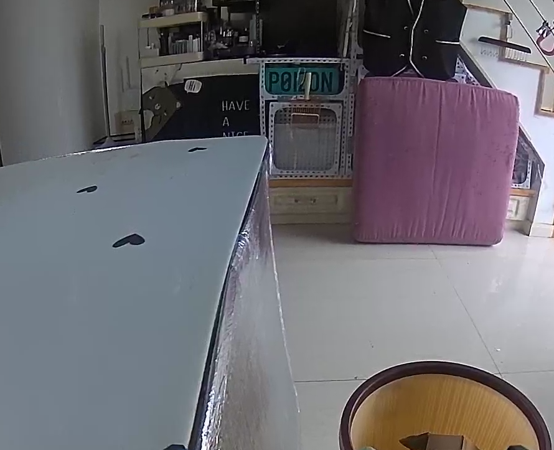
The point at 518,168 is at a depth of 7.2 feet.
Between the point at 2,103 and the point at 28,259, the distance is 7.7 feet.
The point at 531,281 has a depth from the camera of 6.0 feet.
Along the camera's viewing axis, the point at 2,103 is 7.1 feet out.
